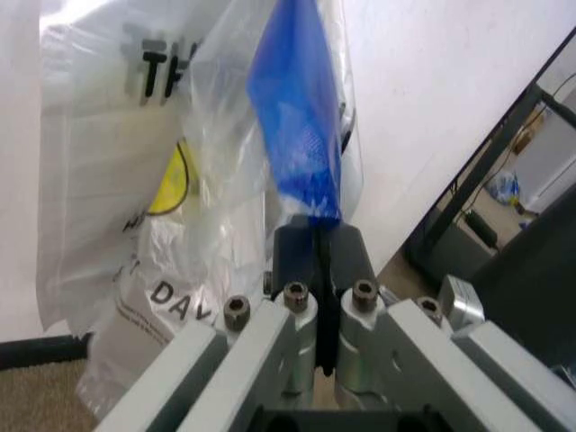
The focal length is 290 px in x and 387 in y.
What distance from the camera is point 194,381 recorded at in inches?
2.64

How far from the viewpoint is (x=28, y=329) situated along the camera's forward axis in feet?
1.363

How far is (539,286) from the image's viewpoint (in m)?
0.594

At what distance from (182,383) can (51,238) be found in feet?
0.852

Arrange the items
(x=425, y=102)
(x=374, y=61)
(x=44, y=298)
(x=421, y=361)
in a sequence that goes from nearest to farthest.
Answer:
(x=421, y=361), (x=44, y=298), (x=374, y=61), (x=425, y=102)

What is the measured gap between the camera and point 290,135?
101 mm

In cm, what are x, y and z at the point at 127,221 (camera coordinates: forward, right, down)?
(30.3, -16.6, 0.3)

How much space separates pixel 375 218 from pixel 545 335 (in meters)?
0.384

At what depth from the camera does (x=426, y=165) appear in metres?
0.540

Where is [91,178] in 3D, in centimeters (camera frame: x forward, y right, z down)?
(24.0, -16.2, -2.5)

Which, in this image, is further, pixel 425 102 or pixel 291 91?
pixel 425 102

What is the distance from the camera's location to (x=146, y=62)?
0.218m

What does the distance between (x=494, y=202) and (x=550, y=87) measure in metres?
1.224

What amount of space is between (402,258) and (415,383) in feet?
3.777

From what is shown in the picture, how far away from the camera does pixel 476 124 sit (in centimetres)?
52.0

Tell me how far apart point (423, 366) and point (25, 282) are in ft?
1.552

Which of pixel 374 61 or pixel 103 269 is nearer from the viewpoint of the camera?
pixel 103 269

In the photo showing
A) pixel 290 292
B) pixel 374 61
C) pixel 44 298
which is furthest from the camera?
pixel 374 61

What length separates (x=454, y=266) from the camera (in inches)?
44.88

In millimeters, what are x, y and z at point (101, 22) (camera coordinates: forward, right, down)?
(188, -121, -96)

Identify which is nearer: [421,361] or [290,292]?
[421,361]

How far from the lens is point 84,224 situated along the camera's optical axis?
0.264 metres

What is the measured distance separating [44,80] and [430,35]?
0.402m
